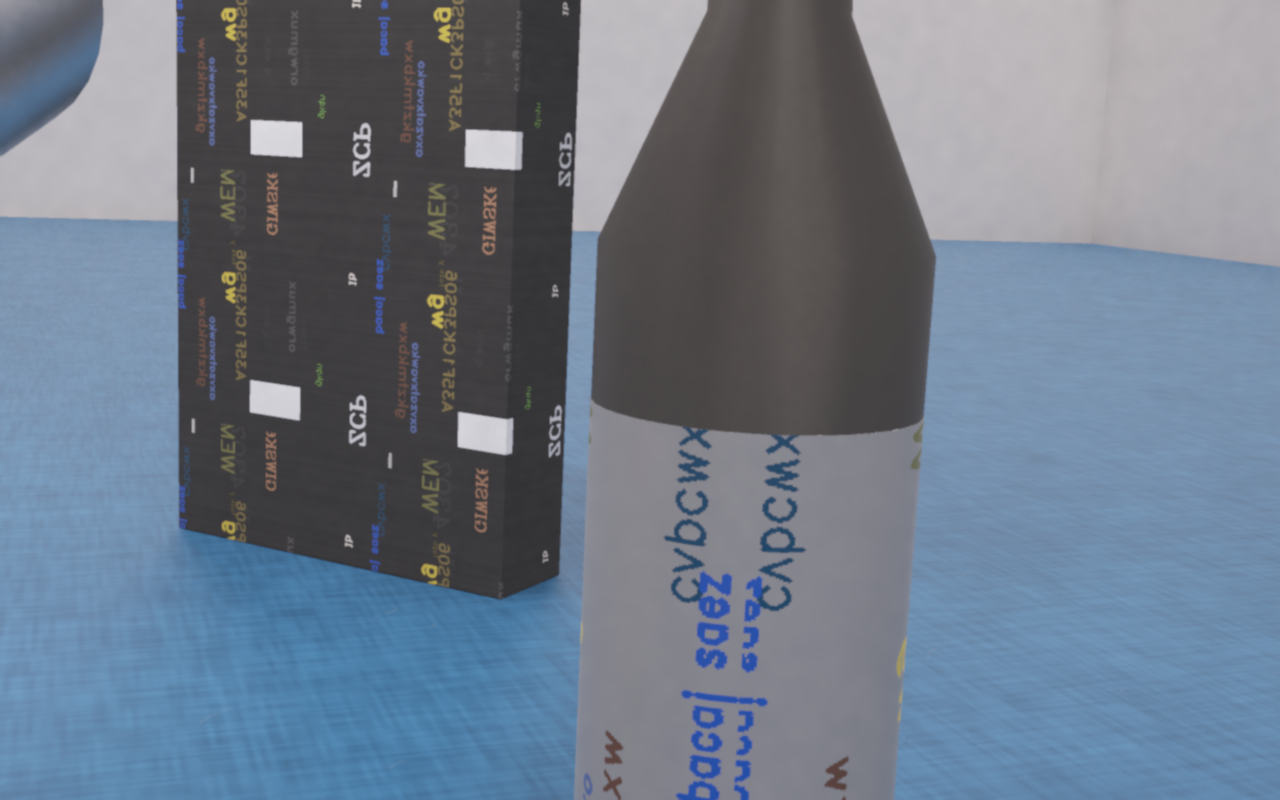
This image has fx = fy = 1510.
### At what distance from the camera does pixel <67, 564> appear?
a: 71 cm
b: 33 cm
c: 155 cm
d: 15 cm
a

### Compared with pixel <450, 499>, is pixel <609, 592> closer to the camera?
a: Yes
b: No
a

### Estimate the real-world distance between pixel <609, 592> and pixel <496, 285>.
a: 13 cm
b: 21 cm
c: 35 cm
c

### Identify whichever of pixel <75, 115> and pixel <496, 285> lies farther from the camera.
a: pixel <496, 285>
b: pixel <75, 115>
b

